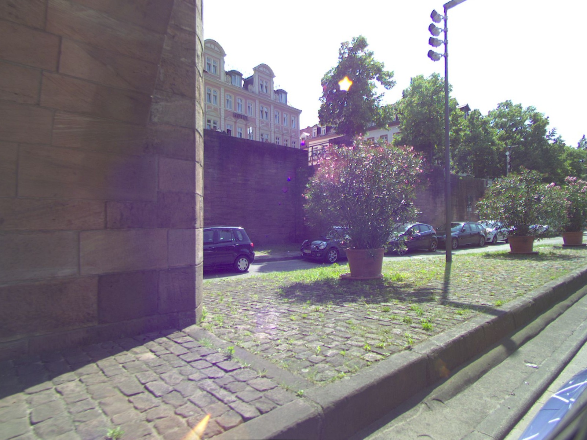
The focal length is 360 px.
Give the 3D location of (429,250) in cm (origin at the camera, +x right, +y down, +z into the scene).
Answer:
(703, 150, 1942)

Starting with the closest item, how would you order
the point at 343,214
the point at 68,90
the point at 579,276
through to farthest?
the point at 68,90 < the point at 343,214 < the point at 579,276

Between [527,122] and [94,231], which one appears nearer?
[94,231]

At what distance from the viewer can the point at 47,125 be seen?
2614mm

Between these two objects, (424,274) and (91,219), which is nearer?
(91,219)

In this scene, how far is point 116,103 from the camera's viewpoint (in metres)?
2.85

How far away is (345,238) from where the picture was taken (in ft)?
24.3

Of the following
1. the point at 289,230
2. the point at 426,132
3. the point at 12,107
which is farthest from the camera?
the point at 426,132

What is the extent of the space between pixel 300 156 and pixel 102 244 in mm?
19290

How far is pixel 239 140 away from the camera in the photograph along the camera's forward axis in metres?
18.8

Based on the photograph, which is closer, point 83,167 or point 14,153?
point 14,153

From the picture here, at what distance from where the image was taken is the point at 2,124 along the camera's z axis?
2434 millimetres

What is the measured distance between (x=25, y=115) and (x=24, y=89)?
0.59 feet

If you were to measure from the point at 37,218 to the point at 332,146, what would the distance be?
17.2 ft

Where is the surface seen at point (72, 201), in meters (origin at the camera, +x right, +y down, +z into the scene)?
(-1.82, -0.15, 2.90)

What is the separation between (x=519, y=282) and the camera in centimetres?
630

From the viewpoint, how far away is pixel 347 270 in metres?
8.37

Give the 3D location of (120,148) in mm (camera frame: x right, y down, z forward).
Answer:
(-1486, -590, 3032)

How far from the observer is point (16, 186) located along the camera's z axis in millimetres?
2632

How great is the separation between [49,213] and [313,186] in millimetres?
4897

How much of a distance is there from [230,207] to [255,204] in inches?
64.4

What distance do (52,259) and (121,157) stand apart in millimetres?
969

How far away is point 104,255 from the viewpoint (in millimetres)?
3082
